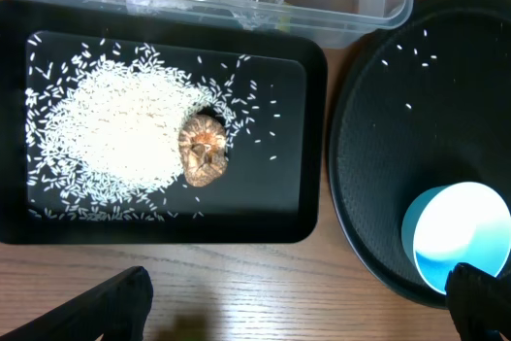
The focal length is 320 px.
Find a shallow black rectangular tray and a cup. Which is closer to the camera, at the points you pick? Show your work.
Shallow black rectangular tray: pixel (260, 203), depth ≈ 32.3 cm
Cup: pixel (458, 224), depth ≈ 36.1 cm
Compare the depths: 32.3 < 36.1
Answer: shallow black rectangular tray
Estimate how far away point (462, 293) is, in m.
0.088
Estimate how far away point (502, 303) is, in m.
0.071
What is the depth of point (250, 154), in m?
0.315
